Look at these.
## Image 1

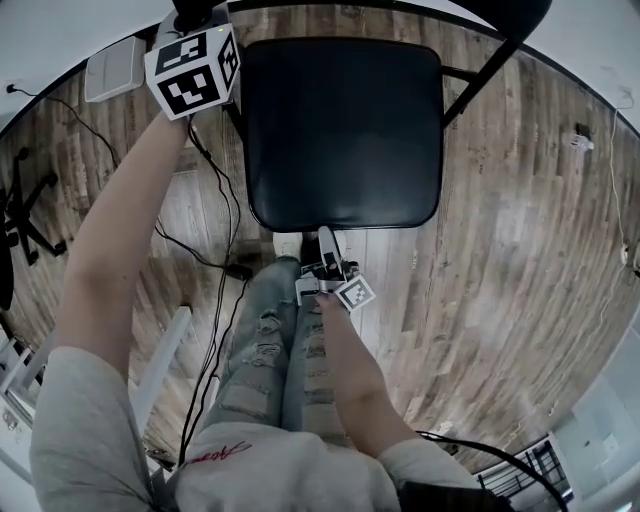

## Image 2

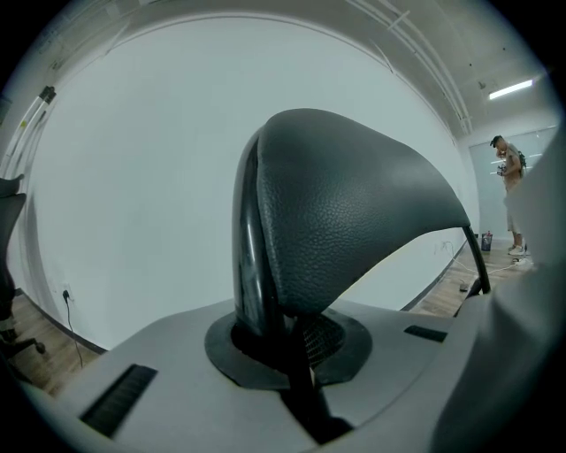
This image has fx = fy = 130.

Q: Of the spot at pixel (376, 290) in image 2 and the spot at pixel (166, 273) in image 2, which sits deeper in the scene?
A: The spot at pixel (376, 290) in image 2 is further away.
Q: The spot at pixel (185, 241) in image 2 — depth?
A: About 29.3cm.
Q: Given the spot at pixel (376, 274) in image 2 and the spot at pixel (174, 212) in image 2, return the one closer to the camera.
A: It looks like the spot at pixel (174, 212) in image 2 is nearer.
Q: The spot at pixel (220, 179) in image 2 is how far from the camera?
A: The depth is 31.7cm.
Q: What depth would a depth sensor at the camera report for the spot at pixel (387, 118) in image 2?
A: Depth: 49.1cm.
